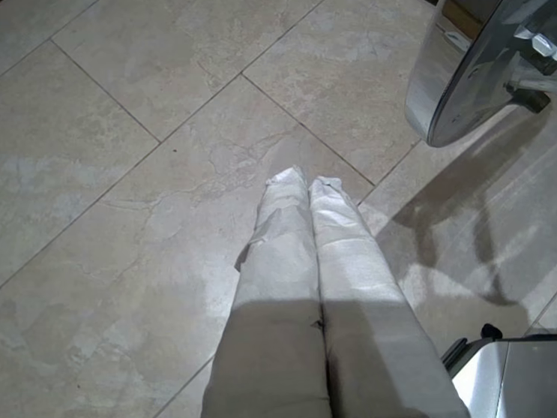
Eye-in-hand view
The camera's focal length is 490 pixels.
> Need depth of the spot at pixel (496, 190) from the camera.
86.3 cm
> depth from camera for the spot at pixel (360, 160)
88.0 cm
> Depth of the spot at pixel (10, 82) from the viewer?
92.1 cm
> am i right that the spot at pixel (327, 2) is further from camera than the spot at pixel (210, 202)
yes
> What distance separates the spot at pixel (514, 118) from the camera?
91.0 cm
